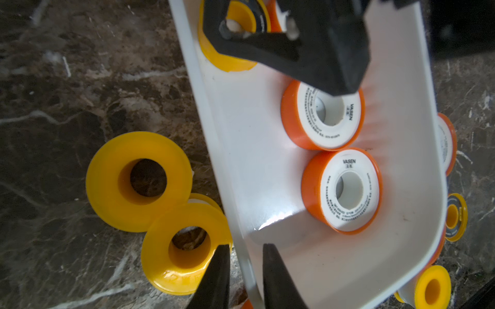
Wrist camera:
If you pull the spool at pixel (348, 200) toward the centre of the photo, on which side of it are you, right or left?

left

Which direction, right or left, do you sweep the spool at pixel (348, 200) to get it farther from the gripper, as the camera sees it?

right

